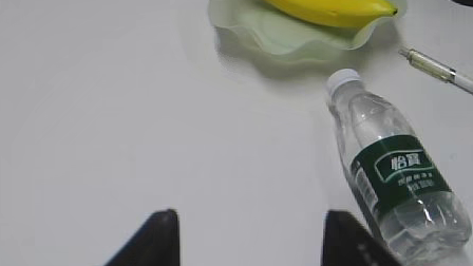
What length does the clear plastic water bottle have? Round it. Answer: 17cm
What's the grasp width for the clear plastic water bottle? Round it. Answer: 6cm
